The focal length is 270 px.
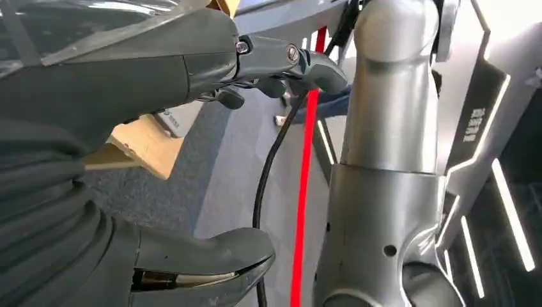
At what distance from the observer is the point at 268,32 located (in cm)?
121.7
